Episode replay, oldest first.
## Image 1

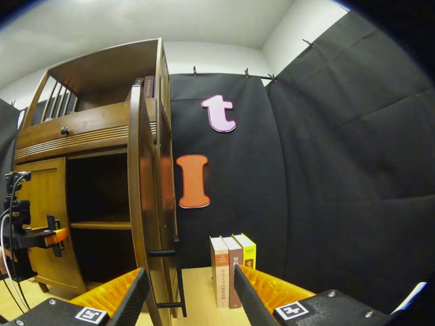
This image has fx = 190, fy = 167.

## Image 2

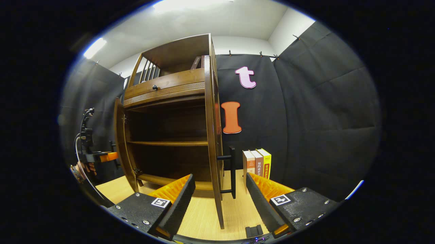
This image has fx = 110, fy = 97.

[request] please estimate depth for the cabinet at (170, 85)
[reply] 14.0 cm
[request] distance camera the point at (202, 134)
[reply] 24.8 cm
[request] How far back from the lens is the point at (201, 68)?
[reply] 14.1 cm
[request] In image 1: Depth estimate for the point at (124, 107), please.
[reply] 13.9 cm
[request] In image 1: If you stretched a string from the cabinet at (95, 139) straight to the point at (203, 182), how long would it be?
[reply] 19.2 cm
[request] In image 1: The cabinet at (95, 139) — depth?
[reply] 12.6 cm
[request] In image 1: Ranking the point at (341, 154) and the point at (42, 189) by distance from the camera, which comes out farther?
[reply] The point at (341, 154)
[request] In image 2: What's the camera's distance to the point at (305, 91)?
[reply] 20.5 cm
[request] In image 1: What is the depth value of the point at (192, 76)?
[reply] 34.5 cm
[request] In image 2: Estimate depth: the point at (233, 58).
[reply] 30.1 cm
